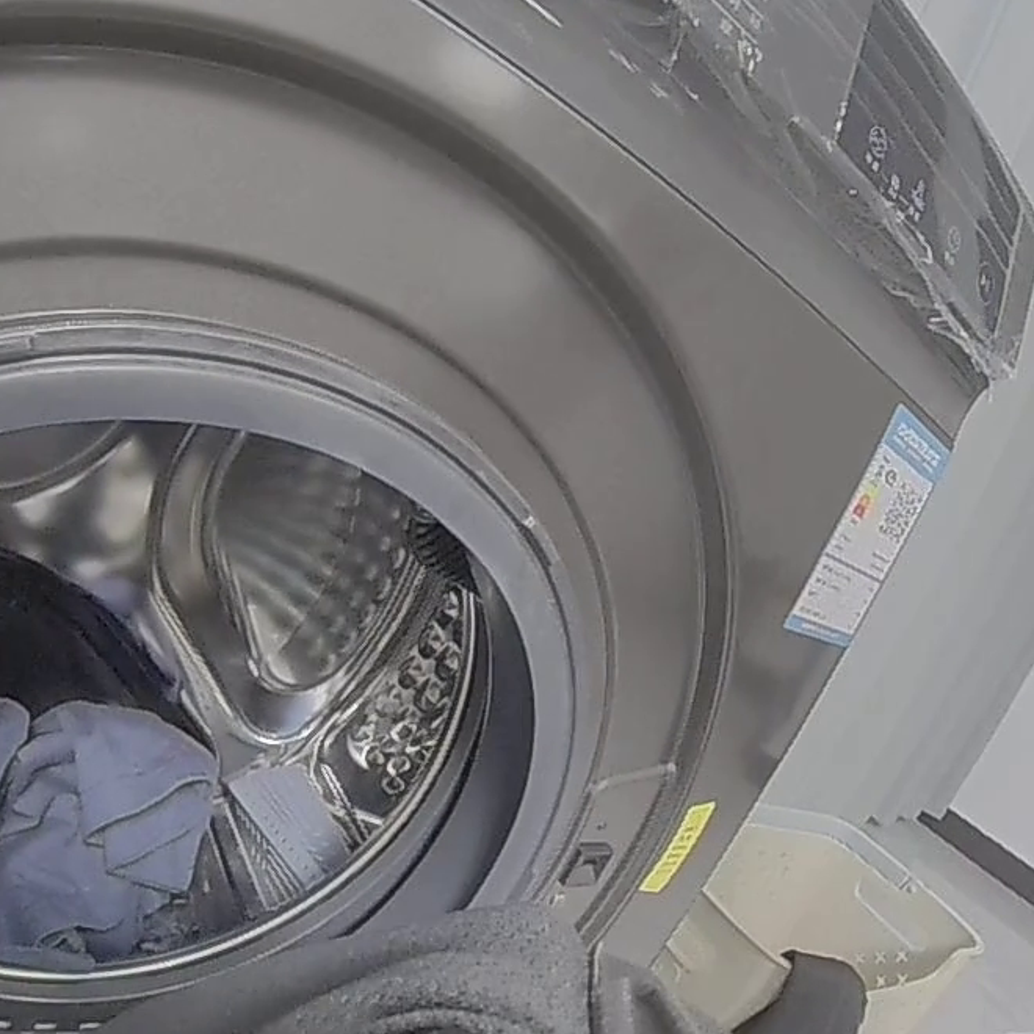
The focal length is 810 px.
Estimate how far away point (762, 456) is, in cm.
29.9
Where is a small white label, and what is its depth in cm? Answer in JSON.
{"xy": [856, 560], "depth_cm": 36.6}
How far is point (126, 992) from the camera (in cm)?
32.4
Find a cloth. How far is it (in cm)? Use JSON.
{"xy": [19, 843], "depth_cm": 37.3}
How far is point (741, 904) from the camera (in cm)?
90.6
